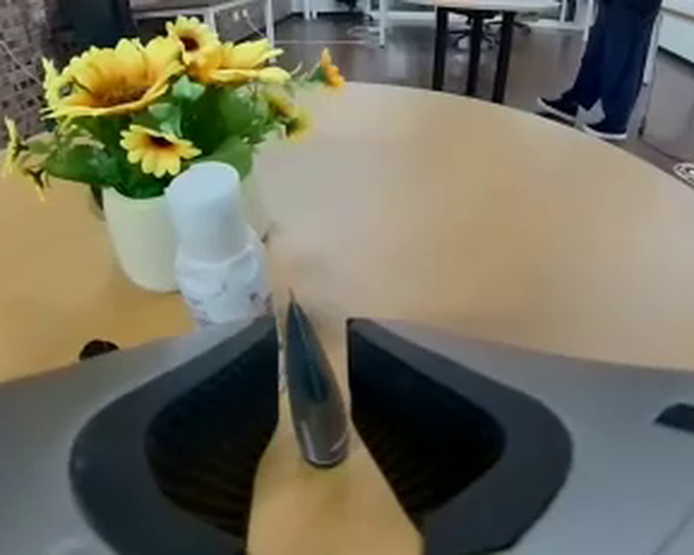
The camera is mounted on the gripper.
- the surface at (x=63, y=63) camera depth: 62.2 inches
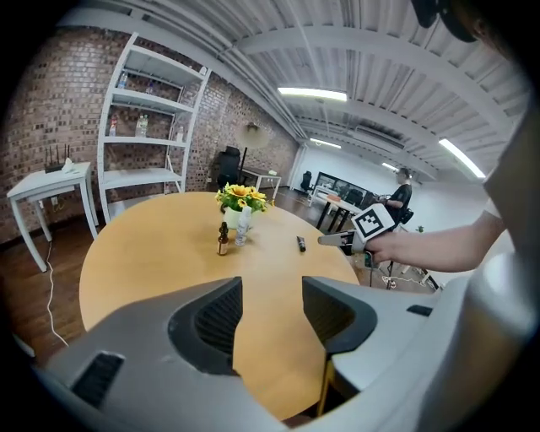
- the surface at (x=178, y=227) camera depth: 15.9 inches
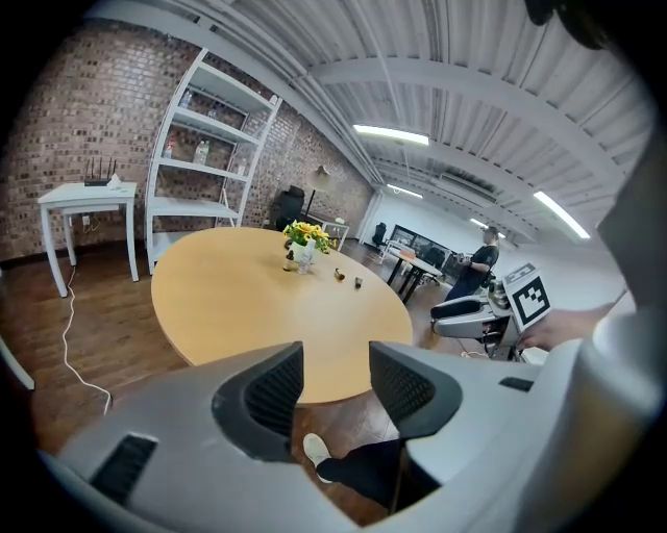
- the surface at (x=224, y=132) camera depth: 44.8 inches
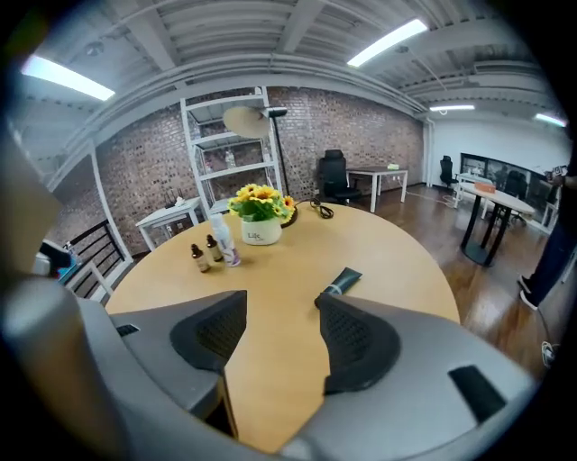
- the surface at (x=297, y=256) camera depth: 13.4 inches
